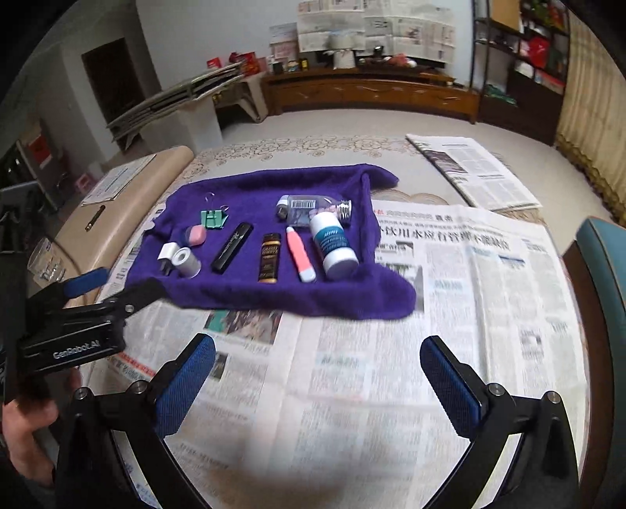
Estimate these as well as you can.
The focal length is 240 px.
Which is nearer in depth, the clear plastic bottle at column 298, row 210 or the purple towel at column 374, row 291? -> the purple towel
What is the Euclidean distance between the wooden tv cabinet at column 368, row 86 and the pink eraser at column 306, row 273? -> 1.942 m
